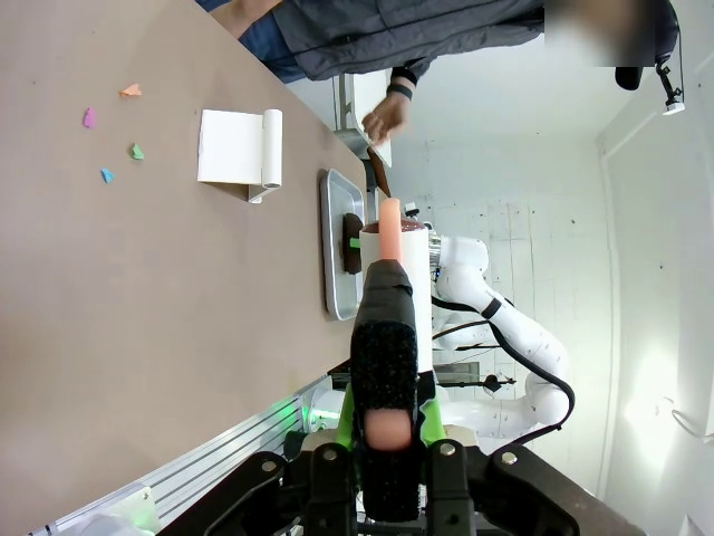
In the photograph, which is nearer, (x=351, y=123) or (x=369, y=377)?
(x=369, y=377)

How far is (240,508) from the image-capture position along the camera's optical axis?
7.8 centimetres

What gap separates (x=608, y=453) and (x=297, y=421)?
368.0 centimetres

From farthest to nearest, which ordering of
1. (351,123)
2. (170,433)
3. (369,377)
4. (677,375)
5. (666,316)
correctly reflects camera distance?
1. (666,316)
2. (677,375)
3. (351,123)
4. (170,433)
5. (369,377)

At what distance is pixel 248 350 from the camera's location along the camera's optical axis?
58.8 centimetres

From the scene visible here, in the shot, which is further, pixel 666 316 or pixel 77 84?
pixel 666 316

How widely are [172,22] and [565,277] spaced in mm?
3685

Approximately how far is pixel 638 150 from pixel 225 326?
3.15 metres

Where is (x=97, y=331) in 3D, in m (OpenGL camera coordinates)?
(-0.243, -0.053, -0.324)

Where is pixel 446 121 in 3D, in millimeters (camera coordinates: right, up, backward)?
(778, 1324, -3301)

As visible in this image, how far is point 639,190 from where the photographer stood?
254.0 centimetres

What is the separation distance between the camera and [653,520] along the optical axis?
6.639 ft

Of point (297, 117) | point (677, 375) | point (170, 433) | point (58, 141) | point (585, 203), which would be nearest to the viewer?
point (58, 141)

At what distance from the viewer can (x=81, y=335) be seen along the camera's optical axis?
1.002ft

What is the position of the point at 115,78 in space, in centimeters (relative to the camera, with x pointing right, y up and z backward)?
(-25.2, 20.4, -33.7)

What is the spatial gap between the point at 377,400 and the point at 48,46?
0.40m

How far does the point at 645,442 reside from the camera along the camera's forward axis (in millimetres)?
2444

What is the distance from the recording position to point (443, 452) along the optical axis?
0.311ft

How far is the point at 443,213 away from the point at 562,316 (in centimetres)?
149.4

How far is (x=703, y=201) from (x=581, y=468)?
2891 mm

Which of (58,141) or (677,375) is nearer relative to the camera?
(58,141)

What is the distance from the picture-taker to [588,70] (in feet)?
7.20

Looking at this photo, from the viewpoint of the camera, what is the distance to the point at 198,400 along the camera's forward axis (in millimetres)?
463
